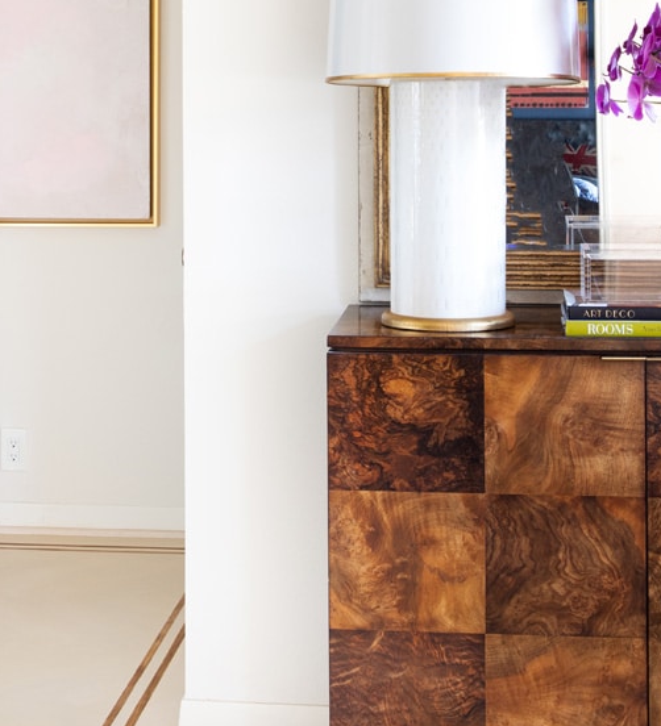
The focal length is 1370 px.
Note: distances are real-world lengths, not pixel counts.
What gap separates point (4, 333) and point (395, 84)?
6.84 feet

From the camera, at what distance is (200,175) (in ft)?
8.44

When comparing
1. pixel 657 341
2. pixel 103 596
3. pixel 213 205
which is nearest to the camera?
pixel 657 341

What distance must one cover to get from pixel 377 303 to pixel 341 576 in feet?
1.92

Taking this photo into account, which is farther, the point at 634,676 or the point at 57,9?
the point at 57,9

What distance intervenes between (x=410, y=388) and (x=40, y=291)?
209 cm

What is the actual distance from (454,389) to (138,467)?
81.6 inches

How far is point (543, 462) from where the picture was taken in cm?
217

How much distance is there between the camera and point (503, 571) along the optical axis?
7.19ft

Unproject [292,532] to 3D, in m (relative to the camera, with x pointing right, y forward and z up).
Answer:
(-0.07, 2.65, -0.32)

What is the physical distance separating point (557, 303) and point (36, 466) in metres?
2.02

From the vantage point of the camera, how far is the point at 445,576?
2.20 meters

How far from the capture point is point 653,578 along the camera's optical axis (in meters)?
2.18

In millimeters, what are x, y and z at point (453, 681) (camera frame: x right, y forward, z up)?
(189, 2222, -495)

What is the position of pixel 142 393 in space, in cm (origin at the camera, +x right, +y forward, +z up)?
(-55, 404, -9)

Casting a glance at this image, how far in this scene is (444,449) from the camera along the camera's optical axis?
2172 millimetres

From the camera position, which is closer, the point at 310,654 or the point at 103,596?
the point at 310,654

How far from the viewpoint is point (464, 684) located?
222 cm

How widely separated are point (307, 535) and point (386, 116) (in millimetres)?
806

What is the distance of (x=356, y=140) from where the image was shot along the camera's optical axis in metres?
2.54

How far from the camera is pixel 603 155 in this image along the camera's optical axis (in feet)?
8.28

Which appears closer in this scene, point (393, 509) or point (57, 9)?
point (393, 509)

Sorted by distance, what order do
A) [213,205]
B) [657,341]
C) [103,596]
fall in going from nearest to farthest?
[657,341], [213,205], [103,596]
